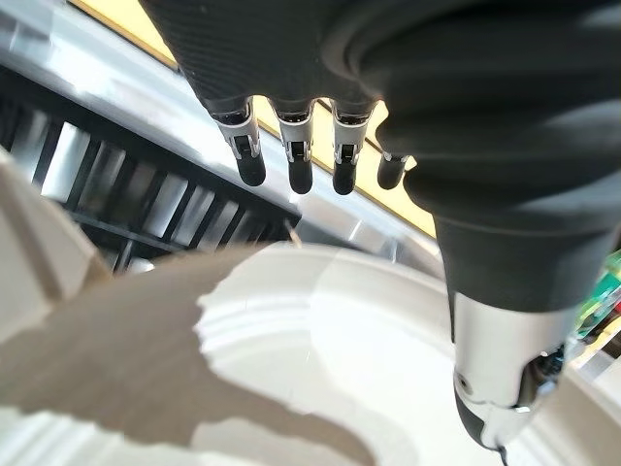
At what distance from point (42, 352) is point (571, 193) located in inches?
5.70

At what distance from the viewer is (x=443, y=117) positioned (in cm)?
5.1

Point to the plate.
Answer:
(320,379)

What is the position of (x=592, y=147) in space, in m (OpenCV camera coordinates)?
(0.039, -0.015, 0.043)

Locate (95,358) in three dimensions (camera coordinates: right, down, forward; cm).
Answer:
(-7.6, 3.8, 10.6)

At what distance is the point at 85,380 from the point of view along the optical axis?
0.102 m

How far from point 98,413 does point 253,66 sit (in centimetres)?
11.5

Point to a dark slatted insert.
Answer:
(146, 198)

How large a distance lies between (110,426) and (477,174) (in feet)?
0.419

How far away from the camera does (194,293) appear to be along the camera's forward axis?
0.444 feet

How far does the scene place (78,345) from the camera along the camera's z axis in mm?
106

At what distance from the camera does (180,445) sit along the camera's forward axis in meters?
0.107

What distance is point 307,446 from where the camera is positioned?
0.121 metres

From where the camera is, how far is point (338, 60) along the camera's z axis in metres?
0.063

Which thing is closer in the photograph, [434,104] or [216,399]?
[434,104]

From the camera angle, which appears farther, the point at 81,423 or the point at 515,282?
the point at 81,423

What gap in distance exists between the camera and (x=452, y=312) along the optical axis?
0.243 ft

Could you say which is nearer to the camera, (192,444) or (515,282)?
(515,282)

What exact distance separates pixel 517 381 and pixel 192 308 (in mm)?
118
